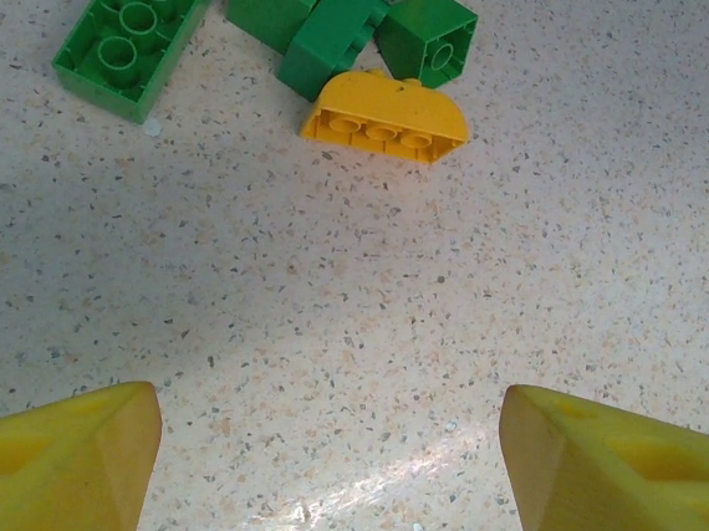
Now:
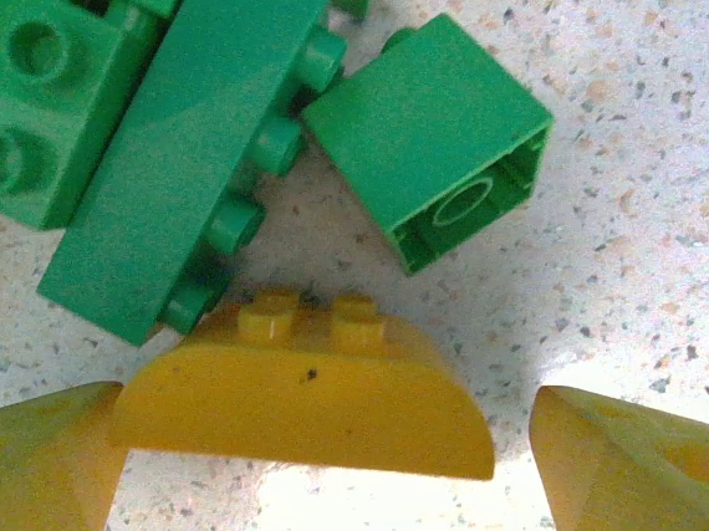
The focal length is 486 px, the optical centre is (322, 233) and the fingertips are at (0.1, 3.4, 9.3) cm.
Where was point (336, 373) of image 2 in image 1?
[411, 90]
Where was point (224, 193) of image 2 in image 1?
[364, 22]
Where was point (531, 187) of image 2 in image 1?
[463, 66]
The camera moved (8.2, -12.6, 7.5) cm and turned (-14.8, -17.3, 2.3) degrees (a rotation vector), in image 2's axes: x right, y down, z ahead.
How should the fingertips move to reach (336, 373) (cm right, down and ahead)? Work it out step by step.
Same point in image 1: (411, 90)
Lens distortion: small
Corrected for the turn = (411, 90) rotated by (14.8, 17.3, -2.3) degrees = (591, -98)
Disparity in y = -98 - 373 = -471 px
Pixels from centre = -98 - 233 = -331 px
Depth = (focal length · move down - pixels from centre · move ahead) / disparity = (486 · (-12.6) - (-331) · 7.5) / (-471) = (-6123.6 - (-2482.5)) / (-471) = -3641.1 / (-471) = 7.7 cm
Right of the camera = (x - centre x) · depth / focal length = (336 - 322) · 7.7 / 486 = 0.2 cm
Down from the camera = (y - centre y) · depth / focal length = (373 - 233) · 7.7 / 486 = 2.2 cm
From the fingertips = (right, down, depth) - fingertips = (0.2, 2.2, 7.7) - (0.1, 3.4, 9.3) = (0.1, -1.2, -1.6) cm
Between the fingers? maybe
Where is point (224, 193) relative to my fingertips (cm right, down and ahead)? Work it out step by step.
Same point in image 1: (364, 22)
Lens distortion: small
Corrected for the turn = (364, 22) rotated by (14.8, 17.3, -2.3) degrees = (530, -184)
Disparity in y = -184 - 193 = -377 px
Pixels from centre = -184 - 233 = -417 px
Depth = (focal length · move down - pixels from centre · move ahead) / disparity = (486 · (-12.6) - (-417) · 7.5) / (-377) = (-6123.6 - (-3127.5)) / (-377) = -2996.1 / (-377) = 7.9 cm
Right of the camera = (x - centre x) · depth / focal length = (224 - 322) · 7.9 / 486 = -1.6 cm
Down from the camera = (y - centre y) · depth / focal length = (193 - 233) · 7.9 / 486 = -0.7 cm
From the fingertips = (right, down, depth) - fingertips = (-1.6, -0.7, 7.9) - (0.1, 3.4, 9.3) = (-1.7, -4.1, -1.4) cm
Between the fingers? no
